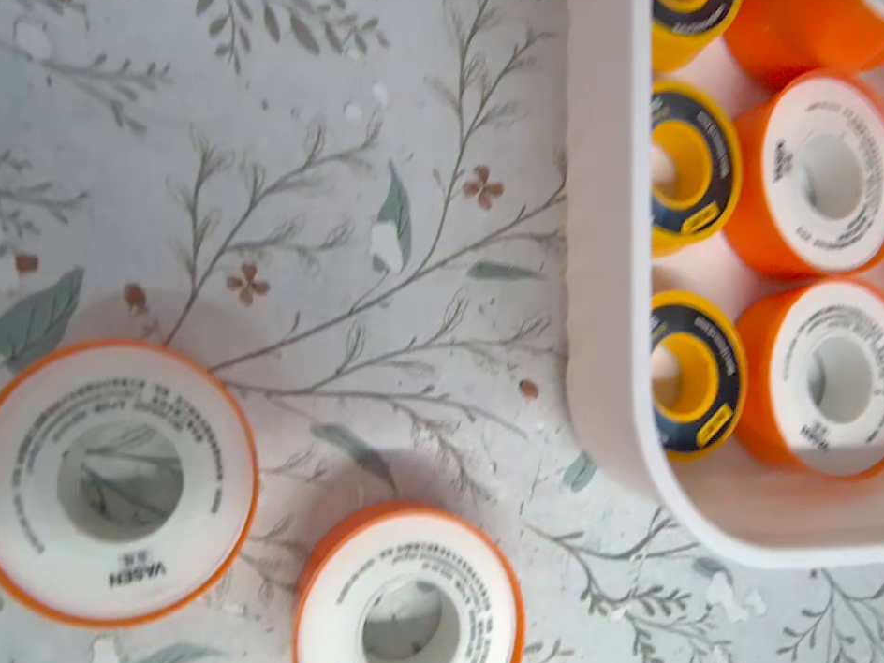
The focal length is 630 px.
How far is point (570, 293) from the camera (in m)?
0.220
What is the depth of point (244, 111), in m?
0.199
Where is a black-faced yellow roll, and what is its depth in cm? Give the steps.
Position in the image: (697, 350)
Edge pixels: (697, 296), (702, 456)
Apparent span = √((702 - 697)² + (456 - 296)²) = 160 px
Actual span ≈ 5.3 cm
Distance = focal length · actual span / apparent span = 630 · 5.3 / 160 = 20.9 cm
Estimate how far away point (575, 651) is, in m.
0.227
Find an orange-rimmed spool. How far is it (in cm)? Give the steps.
Position in the image: (409, 620)
Edge pixels: (295, 625), (523, 645)
Apparent span = √((523 - 295)² + (645 - 625)²) = 229 px
Actual span ≈ 6.9 cm
Distance = focal length · actual span / apparent span = 630 · 6.9 / 229 = 19.0 cm
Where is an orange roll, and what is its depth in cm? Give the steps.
Position in the image: (816, 217)
Edge pixels: (810, 276), (831, 75)
Apparent span = √((831 - 810)² + (276 - 75)²) = 202 px
Actual span ≈ 7.1 cm
Distance = focal length · actual span / apparent span = 630 · 7.1 / 202 = 22.1 cm
